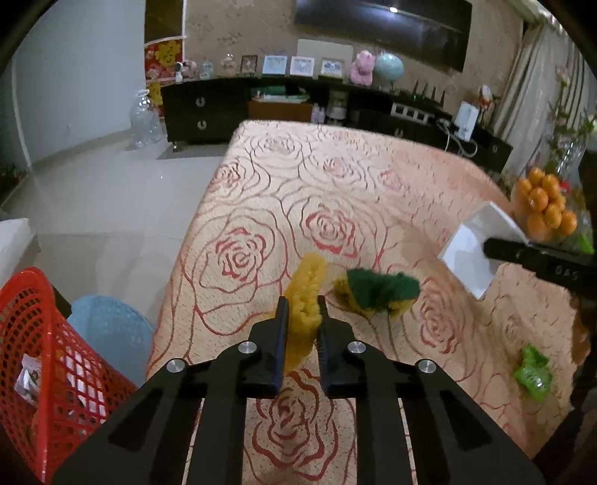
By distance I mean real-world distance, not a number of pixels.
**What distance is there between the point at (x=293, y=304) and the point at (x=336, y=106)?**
around 1.435 m

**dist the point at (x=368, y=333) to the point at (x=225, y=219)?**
around 0.181 m

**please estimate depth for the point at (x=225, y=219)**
around 0.240 m

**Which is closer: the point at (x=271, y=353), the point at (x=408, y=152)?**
the point at (x=271, y=353)

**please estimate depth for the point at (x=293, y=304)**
around 0.109 m

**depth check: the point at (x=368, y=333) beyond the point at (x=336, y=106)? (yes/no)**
no

